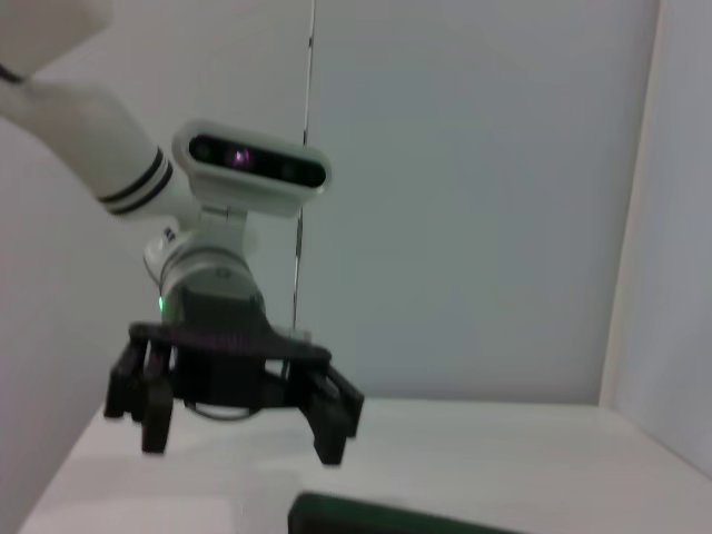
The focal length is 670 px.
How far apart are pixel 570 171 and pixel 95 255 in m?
0.514

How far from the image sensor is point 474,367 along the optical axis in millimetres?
775

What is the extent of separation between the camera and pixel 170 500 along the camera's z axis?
0.527 m

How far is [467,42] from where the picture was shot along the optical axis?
71.0 centimetres

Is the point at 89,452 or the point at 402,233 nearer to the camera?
the point at 89,452

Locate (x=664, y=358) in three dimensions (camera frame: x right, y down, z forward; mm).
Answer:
(313, 93, 708)

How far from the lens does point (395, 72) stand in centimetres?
70.4

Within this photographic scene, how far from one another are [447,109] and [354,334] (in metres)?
0.264

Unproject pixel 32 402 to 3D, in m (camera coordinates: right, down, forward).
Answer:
(-0.340, 0.137, 0.699)

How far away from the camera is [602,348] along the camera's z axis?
0.794 metres

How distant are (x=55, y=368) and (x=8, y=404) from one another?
0.059 metres

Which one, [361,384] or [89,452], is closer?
[89,452]

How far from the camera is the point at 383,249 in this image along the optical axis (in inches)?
28.97

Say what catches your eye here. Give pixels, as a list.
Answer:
- case (379, 516)

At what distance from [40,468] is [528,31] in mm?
689

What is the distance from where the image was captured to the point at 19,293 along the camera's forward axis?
0.680 meters

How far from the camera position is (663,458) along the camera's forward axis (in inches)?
27.28
